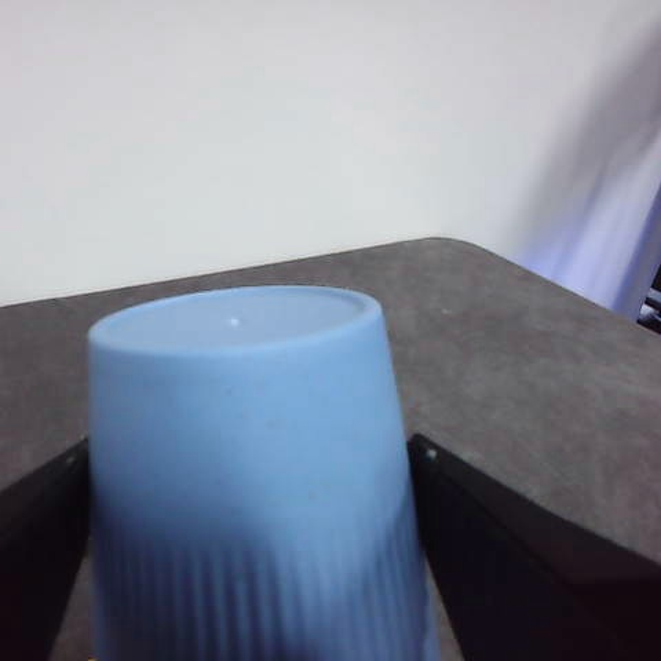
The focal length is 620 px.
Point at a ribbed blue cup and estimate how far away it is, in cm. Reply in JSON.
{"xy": [256, 529], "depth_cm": 9.6}
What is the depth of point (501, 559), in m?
0.093
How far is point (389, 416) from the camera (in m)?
0.113
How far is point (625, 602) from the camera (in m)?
0.068
